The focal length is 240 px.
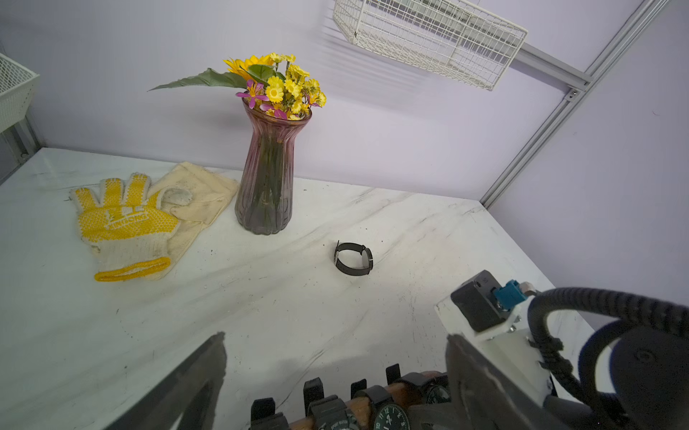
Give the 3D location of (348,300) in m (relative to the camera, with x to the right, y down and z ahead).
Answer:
(0.016, 0.140, 0.408)

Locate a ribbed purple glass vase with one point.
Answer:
(264, 187)

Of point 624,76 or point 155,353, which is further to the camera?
point 624,76

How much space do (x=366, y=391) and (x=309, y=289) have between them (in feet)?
0.60

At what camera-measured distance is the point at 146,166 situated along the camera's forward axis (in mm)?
475

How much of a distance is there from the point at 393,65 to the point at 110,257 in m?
0.58

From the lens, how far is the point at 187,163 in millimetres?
500

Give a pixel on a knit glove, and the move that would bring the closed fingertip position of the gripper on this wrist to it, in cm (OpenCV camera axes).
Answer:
(122, 219), offset (-31.3, -4.0, 25.5)

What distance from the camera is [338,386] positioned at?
0.31m

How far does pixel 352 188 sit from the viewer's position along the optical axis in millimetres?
649

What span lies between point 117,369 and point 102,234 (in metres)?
0.17

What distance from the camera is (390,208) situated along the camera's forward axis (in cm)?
64.1

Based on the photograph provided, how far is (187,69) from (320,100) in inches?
10.39

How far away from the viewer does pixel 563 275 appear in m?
0.66

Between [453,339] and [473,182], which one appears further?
[473,182]

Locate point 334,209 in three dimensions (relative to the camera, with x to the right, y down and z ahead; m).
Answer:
(-0.010, -0.006, 0.565)

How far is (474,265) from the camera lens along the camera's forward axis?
582 millimetres

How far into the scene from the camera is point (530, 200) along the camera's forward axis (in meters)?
0.75
